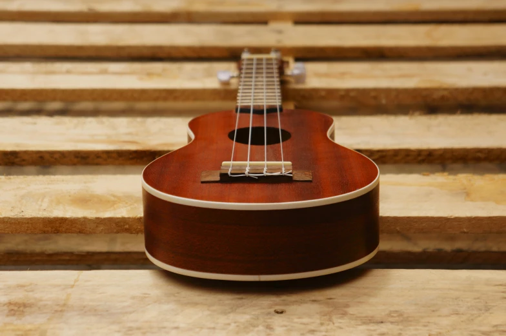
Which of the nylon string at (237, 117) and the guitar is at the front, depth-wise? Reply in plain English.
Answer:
Of the nylon string at (237, 117) and the guitar, the camera is closer to the guitar.
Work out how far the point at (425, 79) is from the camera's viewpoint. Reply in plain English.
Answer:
The distance from the camera to the point at (425, 79) is 35.0 in.
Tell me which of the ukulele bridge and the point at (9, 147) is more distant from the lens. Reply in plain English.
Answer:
Of the ukulele bridge and the point at (9, 147), the one with the larger depth is the point at (9, 147).
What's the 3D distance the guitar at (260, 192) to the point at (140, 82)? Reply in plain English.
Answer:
Measured in 3D, the distance from the guitar at (260, 192) to the point at (140, 82) is 13.4 in.
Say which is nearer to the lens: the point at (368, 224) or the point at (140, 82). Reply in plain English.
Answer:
Comparing the point at (368, 224) with the point at (140, 82), the nearer to the camera is the point at (368, 224).
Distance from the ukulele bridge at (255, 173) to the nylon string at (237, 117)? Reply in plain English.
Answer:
The segment joining the nylon string at (237, 117) and the ukulele bridge at (255, 173) has a length of 5.4 in.
